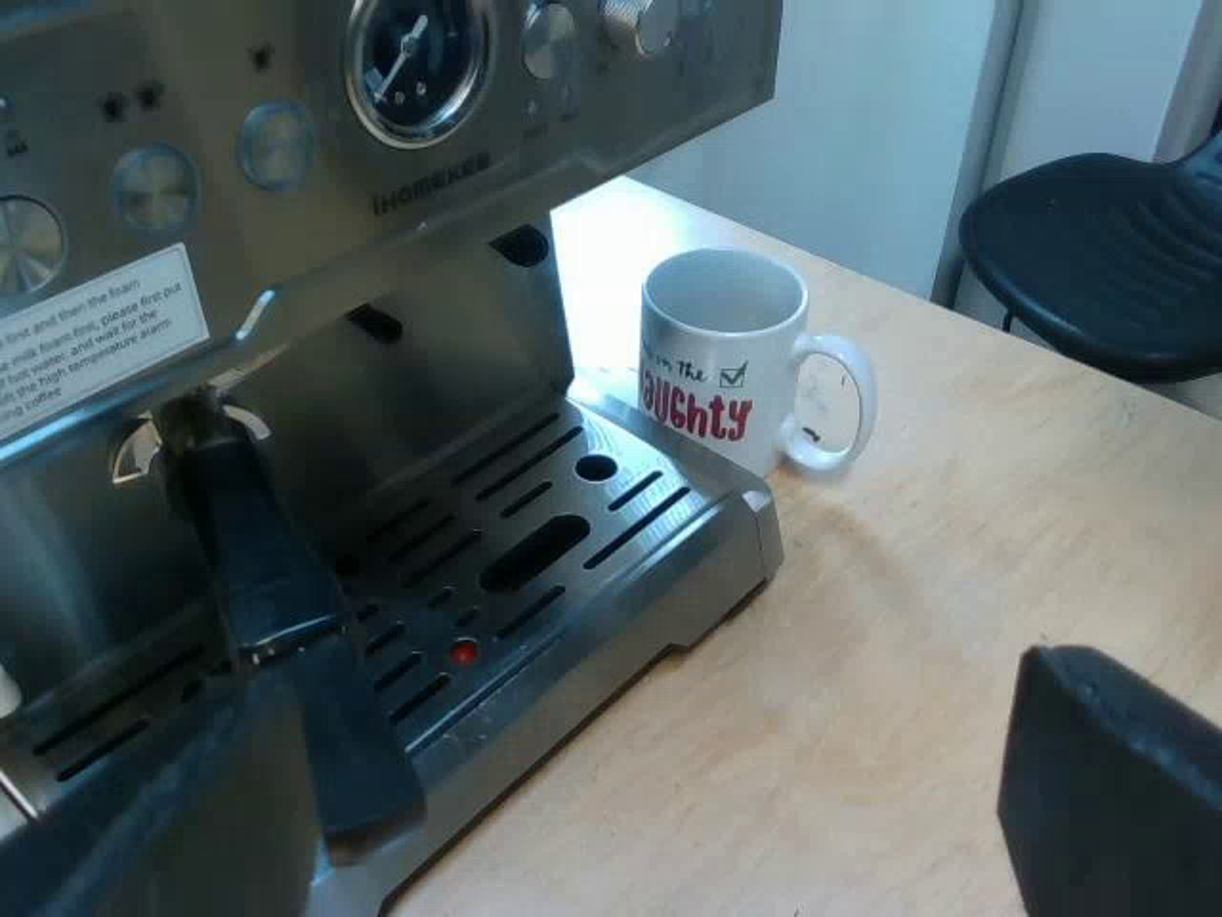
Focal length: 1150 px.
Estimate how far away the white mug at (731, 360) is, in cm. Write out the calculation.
Real size ≈ 10.8 cm
Endpoints: (642, 357), (871, 367)
Size in the image = √((871 − 642)² + (367 − 357)²) = 229 px
Distance = focal length × real size ÷ size in the image = 1150 × 10.8 ÷ 229 = 54.2 cm
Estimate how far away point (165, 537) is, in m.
0.403
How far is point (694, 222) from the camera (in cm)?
79.5
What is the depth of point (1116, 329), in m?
1.046
